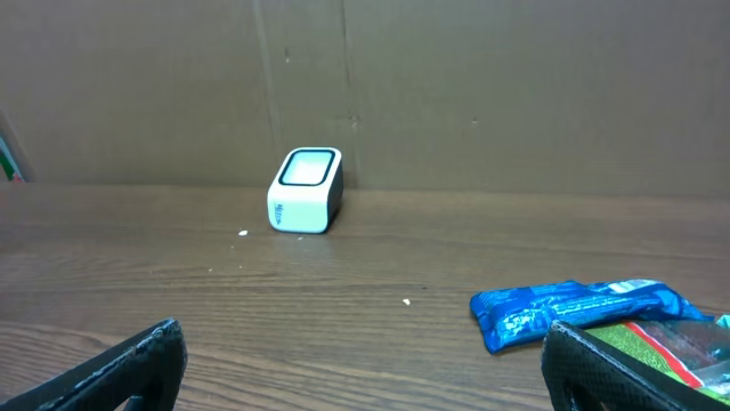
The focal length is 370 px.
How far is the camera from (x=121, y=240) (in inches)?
21.65

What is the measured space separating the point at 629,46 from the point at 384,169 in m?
0.379

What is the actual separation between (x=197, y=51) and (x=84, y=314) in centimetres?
43.9

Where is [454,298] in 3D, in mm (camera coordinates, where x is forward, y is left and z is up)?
(381, -96, -97)

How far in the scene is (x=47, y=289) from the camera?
44.7 centimetres

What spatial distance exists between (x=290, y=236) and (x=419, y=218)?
18.7 centimetres

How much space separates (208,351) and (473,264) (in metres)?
0.295

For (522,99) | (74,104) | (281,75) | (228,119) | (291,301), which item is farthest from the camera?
(74,104)

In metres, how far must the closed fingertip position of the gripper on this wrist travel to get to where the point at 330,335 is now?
0.268

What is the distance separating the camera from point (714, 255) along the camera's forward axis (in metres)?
0.413

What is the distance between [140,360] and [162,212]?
62.7cm

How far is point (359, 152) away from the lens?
63.6 centimetres

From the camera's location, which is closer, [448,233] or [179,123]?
[448,233]

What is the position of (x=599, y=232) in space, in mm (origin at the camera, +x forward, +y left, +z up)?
(475, -307, -37)

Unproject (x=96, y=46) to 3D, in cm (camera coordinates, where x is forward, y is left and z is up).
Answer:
(66.1, 47.9, 28.4)

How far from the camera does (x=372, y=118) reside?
60.4cm

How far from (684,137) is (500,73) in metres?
0.271

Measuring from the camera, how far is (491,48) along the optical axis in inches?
20.46

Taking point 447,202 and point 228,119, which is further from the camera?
point 228,119

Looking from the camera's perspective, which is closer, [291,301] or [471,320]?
[471,320]

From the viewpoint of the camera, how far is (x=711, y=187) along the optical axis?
532mm

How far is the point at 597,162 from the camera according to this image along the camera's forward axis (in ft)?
1.816

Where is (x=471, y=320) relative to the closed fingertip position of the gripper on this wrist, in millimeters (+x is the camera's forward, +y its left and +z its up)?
(255, -105, -76)

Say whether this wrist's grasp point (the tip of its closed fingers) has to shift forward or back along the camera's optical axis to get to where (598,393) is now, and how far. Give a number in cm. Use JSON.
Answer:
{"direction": "back", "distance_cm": 2.1}

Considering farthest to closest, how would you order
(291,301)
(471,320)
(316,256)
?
(316,256) > (291,301) > (471,320)

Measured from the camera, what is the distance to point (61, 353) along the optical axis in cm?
34.9

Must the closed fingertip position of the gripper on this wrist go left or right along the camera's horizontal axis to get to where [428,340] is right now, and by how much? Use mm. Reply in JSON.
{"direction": "right", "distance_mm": 60}
